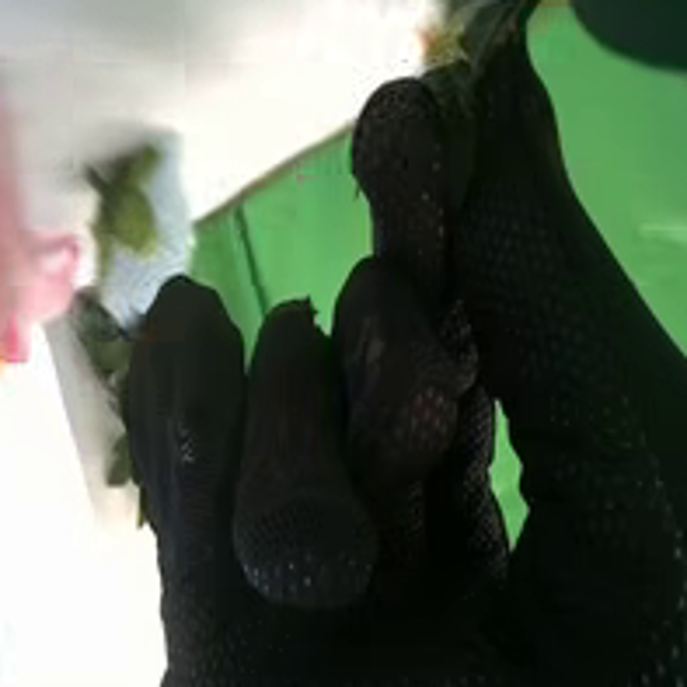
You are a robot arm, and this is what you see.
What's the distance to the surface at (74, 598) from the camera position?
259.9 cm.
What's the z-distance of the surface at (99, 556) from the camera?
264.4 cm.
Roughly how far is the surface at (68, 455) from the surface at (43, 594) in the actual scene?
50.5 cm.
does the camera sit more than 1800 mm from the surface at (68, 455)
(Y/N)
Y.
